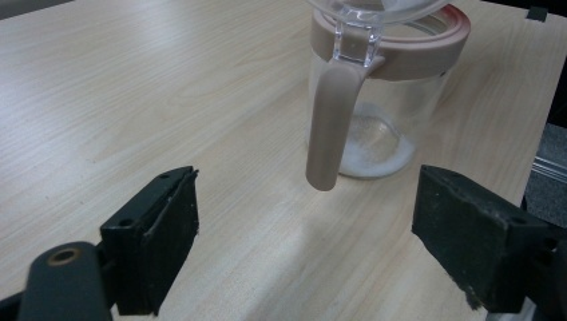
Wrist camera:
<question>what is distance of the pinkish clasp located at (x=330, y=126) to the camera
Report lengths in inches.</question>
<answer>5.2 inches</answer>
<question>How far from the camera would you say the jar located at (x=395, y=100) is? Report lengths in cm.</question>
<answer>15.1 centimeters</answer>
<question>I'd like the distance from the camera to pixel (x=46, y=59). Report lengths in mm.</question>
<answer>300 millimeters</answer>
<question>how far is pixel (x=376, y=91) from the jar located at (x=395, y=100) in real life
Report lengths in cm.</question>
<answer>1.3 centimeters</answer>
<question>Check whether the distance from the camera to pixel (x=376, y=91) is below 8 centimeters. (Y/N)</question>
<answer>N</answer>
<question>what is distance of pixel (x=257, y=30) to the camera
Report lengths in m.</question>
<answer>0.353 meters</answer>
